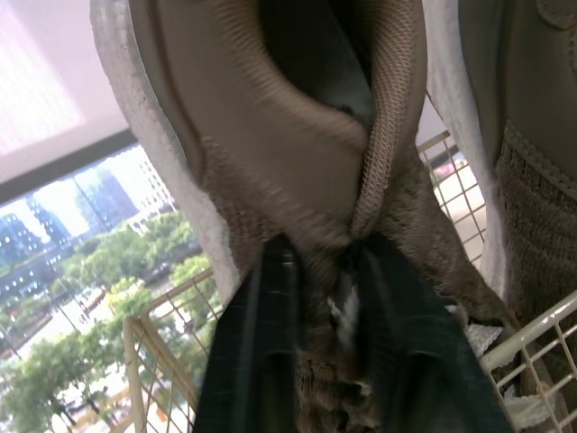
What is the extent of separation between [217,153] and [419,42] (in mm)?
50

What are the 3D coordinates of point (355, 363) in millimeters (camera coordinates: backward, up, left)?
(-85, -36, -15)

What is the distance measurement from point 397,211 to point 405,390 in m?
0.044

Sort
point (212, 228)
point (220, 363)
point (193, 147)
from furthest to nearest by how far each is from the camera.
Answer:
1. point (212, 228)
2. point (193, 147)
3. point (220, 363)

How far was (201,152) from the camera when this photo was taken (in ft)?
0.279

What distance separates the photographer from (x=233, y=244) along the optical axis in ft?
0.347

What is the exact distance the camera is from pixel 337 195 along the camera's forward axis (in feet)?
0.255

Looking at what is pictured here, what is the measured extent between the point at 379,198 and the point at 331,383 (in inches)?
2.21

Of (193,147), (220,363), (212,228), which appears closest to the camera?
(220,363)

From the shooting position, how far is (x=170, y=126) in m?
0.091

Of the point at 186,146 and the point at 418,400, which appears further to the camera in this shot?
the point at 186,146

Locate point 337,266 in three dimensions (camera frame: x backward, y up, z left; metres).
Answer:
(-0.082, -0.012, -0.011)

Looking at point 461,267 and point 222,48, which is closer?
point 222,48

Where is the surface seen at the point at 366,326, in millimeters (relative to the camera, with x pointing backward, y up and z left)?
(-75, -23, -16)

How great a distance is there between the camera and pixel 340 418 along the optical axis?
0.106m

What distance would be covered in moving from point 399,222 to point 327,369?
0.043 metres

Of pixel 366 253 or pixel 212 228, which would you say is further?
pixel 212 228

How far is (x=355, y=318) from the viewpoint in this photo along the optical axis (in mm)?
81

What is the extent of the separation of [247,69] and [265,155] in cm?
1.9

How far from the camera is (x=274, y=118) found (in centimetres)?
7.7

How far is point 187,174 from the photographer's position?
0.345 feet

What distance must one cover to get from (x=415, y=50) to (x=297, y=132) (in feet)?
0.095

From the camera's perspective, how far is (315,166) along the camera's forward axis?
0.075 metres
